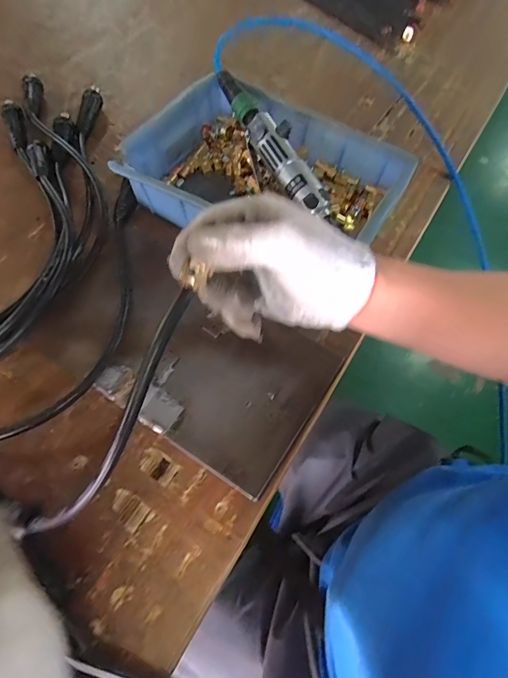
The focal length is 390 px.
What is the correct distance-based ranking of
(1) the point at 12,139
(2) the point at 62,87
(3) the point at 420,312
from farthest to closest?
(2) the point at 62,87 → (1) the point at 12,139 → (3) the point at 420,312

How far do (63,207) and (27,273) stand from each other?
88mm

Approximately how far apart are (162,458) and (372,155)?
0.427m

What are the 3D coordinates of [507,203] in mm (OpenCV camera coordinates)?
(996, -531, 1542)

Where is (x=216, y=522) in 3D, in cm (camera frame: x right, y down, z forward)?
(-3.4, 16.7, 35.7)

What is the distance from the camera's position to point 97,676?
288 mm

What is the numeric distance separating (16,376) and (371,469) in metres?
0.451

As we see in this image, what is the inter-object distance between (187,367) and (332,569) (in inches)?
12.07

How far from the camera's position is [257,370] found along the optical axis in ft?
1.323

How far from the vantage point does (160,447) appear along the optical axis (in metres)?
0.383

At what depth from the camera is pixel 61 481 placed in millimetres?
365

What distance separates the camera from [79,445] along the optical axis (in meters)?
0.380

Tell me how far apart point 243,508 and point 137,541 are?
97 millimetres

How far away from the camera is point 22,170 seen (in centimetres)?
52.8

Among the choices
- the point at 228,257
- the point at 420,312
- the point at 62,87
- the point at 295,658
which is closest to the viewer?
the point at 228,257

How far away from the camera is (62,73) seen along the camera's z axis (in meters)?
0.627

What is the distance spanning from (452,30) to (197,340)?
3.350 ft

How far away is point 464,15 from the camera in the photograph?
869mm

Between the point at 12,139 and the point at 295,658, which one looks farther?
the point at 12,139

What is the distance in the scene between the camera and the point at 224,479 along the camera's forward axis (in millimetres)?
360

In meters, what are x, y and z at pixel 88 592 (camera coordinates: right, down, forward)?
(-0.138, 0.210, 0.326)

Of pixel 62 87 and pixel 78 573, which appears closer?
pixel 78 573
